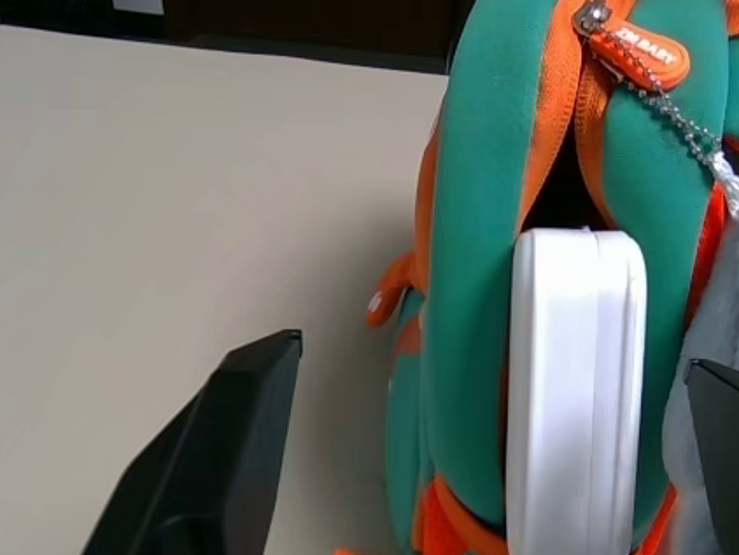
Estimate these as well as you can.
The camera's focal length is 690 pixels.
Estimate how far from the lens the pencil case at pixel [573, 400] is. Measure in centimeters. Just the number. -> 15.1
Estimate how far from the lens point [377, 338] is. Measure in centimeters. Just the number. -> 40.2
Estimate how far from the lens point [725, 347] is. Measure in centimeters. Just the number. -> 13.7
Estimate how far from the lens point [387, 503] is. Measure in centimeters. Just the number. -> 33.3
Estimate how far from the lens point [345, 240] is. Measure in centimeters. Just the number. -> 45.4
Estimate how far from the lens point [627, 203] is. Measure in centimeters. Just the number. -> 16.0
